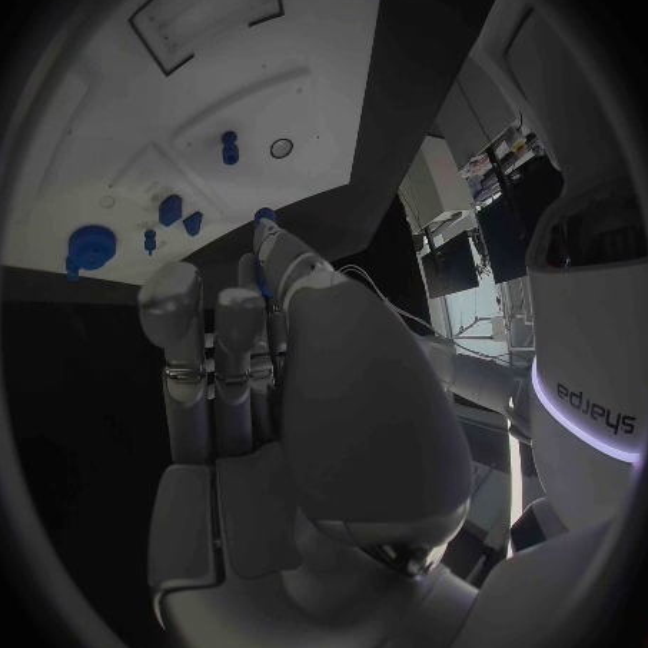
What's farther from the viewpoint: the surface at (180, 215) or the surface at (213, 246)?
surface at (213, 246)
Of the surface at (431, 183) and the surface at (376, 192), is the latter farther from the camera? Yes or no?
No
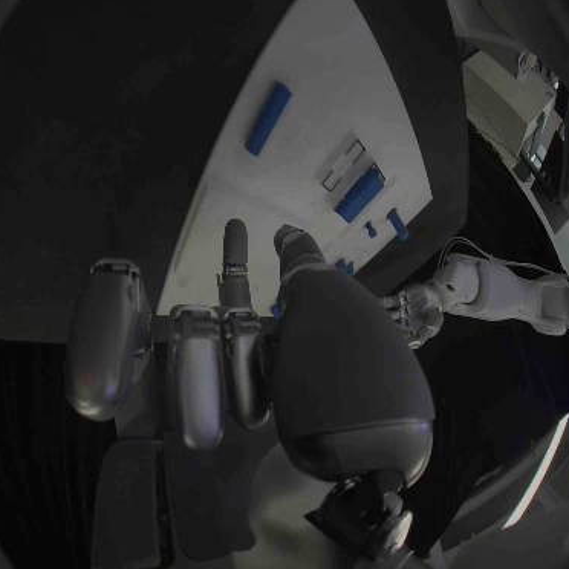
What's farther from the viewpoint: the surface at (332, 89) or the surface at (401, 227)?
surface at (401, 227)
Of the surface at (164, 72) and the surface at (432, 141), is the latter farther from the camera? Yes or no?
Yes
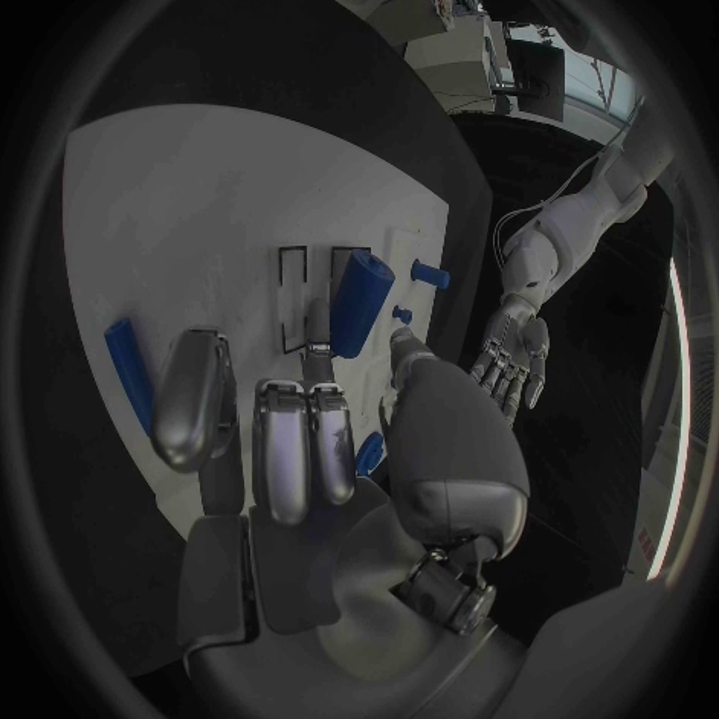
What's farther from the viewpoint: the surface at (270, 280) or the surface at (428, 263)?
surface at (428, 263)
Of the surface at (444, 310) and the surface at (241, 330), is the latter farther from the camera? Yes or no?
No
